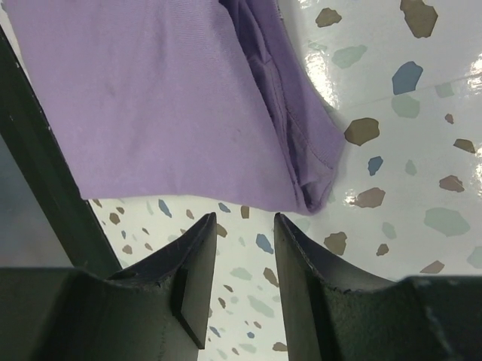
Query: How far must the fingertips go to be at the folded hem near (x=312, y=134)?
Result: Distance is 6.3 cm.
